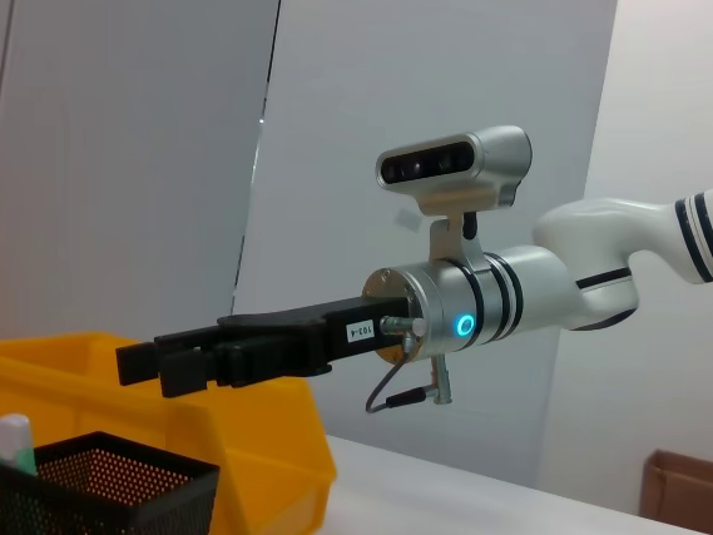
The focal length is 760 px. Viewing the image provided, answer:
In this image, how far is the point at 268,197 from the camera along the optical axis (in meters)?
0.948

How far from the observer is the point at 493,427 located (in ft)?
3.088

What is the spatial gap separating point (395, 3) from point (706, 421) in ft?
7.801

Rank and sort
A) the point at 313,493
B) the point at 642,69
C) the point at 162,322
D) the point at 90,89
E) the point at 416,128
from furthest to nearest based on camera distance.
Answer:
the point at 642,69 > the point at 416,128 > the point at 162,322 > the point at 90,89 > the point at 313,493

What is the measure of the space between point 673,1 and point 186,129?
2.371 meters

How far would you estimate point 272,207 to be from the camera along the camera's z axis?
948 mm

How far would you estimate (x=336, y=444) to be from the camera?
2.807 feet

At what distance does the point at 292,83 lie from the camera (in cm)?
94.0

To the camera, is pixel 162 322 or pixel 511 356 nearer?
pixel 162 322

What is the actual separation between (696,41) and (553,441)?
1499 millimetres

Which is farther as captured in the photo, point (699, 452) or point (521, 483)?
point (699, 452)

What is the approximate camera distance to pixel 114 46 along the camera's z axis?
0.668 m

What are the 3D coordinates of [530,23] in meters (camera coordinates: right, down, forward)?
(0.208, -0.293, 0.920)

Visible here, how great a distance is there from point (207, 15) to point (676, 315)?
2416 mm

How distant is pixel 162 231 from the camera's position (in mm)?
782

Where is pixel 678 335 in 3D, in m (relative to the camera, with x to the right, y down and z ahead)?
(1.165, 0.245, 2.783)

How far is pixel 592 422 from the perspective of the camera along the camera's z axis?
2826mm

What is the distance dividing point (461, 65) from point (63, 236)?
51.5 cm

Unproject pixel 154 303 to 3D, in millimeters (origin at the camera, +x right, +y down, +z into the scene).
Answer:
(-209, 38, 791)

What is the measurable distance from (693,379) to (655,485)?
439mm

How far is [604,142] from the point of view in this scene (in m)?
2.714

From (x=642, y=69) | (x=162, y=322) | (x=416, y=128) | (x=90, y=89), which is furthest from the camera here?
(x=642, y=69)
